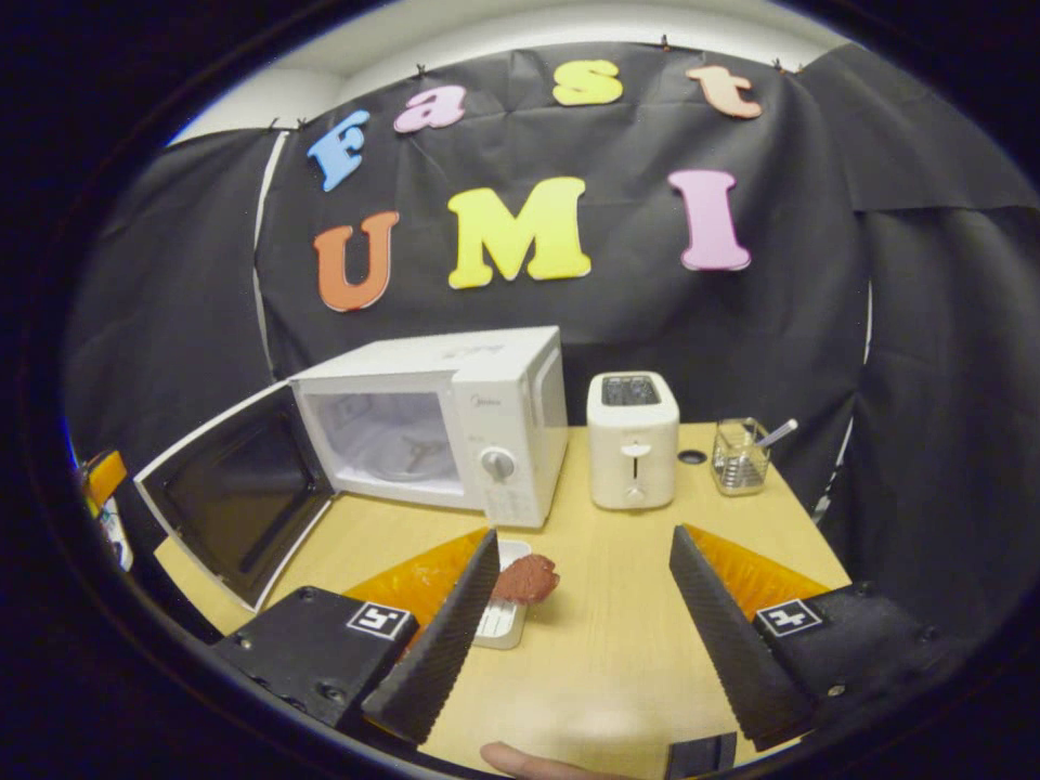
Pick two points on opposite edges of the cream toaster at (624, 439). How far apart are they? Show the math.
True size: about 11.7 cm
Edges: (589, 439), (677, 439)
Apparent size = 677 - 589 = 88 px
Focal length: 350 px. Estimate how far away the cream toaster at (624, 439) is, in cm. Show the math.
Distance = focal length * true size / apparent size = 350 * 11.7 / 88 = 46.5 cm
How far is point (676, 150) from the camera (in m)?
0.625
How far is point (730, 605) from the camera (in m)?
0.074
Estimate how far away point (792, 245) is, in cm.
64.9
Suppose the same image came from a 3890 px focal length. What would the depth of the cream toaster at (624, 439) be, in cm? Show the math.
Distance = focal length * true size / apparent size = 3890 * 11.7 / 88 = 517.2 cm
